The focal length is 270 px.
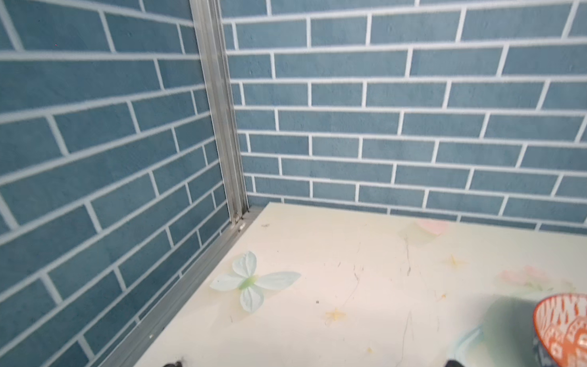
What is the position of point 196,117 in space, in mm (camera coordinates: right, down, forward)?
(-156, -96, 459)

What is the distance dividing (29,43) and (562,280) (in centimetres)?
61.1

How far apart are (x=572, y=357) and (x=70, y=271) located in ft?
1.633

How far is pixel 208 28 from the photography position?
44.9cm

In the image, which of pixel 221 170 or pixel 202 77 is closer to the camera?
pixel 202 77

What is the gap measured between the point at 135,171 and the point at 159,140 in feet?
0.191

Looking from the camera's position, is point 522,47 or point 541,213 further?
point 541,213

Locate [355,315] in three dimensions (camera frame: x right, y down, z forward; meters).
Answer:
(0.070, 0.140, 0.284)

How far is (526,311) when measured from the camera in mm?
271

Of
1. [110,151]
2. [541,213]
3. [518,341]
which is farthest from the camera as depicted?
[541,213]

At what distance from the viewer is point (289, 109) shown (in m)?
0.490

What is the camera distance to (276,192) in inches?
21.84

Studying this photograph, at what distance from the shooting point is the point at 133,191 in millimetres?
355

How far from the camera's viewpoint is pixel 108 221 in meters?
0.324

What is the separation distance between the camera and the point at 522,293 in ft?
0.965

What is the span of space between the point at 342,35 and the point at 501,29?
0.214 meters

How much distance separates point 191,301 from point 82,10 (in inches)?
11.85

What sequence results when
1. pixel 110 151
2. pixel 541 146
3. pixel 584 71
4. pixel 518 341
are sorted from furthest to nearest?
pixel 541 146 > pixel 584 71 > pixel 110 151 > pixel 518 341

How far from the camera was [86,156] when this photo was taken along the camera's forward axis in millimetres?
298

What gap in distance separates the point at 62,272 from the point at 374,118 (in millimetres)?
445

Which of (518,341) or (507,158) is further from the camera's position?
(507,158)

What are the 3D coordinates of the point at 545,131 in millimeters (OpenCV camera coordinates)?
(375, -71, 382)

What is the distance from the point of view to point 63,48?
0.903ft
